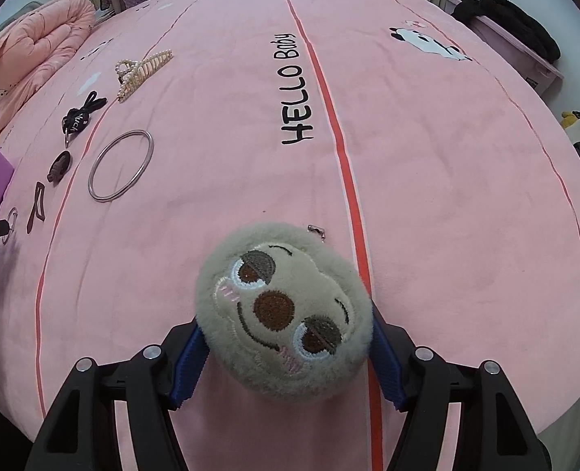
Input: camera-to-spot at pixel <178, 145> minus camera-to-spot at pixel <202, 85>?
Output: -3.0 centimeters
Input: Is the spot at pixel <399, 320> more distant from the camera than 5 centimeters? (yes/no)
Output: yes
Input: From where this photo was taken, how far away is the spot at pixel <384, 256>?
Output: 12.5 centimeters
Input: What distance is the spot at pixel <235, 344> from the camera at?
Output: 8.6 centimeters
